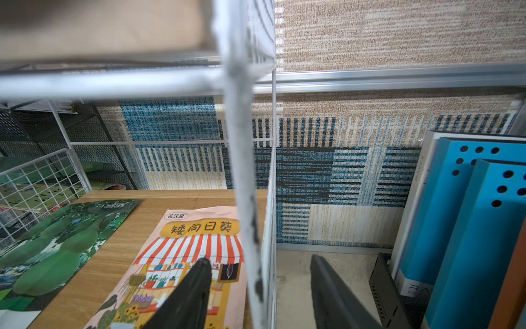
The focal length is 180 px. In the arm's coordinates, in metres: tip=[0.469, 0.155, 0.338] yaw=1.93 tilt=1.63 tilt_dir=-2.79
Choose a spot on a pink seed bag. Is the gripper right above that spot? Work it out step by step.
Pink seed bag: at (184, 245)
Going straight down, the gripper lands: below the picture
Offset right in the picture ≈ -0.081 m
Offset up in the picture ≈ 0.074 m
Picture right, in the arm's axes = (cos(yaw), sin(yaw)) = (cos(1.93), sin(1.93)) = (-0.352, 0.936)
Picture up, in the arm's axes = (-sin(yaw), cos(yaw)) = (-0.936, -0.352)
Move = offset right × picture right + offset up × picture up = -0.081 × (-0.352, 0.936) + 0.074 × (-0.936, -0.352) = (-0.041, -0.102) m
Target = tip + move = (0.469, 0.155) + (-0.041, -0.102) = (0.428, 0.053) m
Length of the move = √((-0.041)² + (-0.102)²) = 0.110 m
Lined up (within 0.02 m)? 0.110 ≥ 0.02, so no
